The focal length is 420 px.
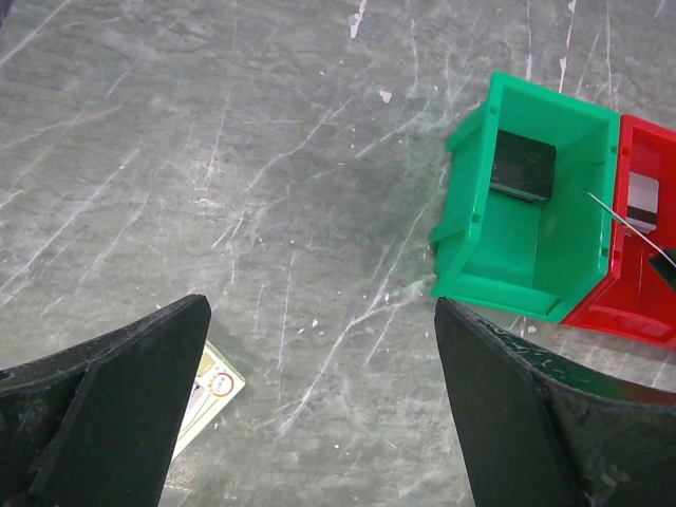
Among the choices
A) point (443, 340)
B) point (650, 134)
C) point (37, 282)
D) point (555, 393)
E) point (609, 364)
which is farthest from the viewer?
point (609, 364)

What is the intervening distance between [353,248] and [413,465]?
0.629 ft

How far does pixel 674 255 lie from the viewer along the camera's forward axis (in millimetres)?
217

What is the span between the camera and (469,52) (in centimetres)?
41.7

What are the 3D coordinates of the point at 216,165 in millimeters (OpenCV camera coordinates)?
(-103, -78, 353)

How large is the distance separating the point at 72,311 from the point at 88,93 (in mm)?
180

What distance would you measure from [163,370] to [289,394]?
23.6cm

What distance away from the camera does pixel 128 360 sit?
97 mm

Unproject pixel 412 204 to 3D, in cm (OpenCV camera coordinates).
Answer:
(7.0, -4.8, 38.2)

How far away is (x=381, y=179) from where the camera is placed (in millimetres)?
380

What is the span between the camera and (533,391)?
84mm

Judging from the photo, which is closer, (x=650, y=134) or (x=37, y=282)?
(x=37, y=282)

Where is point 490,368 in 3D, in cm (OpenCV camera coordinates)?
(4.0, 2.9, 10.8)

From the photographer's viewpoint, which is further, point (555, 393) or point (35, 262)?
point (35, 262)

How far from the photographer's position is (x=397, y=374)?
0.358m

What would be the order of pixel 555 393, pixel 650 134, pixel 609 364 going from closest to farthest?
pixel 555 393
pixel 650 134
pixel 609 364

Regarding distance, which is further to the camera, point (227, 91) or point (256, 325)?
point (227, 91)

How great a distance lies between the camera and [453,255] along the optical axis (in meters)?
0.322

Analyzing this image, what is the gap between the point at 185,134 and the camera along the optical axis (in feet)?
1.154

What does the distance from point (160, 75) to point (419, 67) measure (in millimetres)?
241

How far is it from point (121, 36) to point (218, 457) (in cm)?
36.2

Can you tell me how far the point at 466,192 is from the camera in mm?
332

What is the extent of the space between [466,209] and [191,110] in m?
0.246
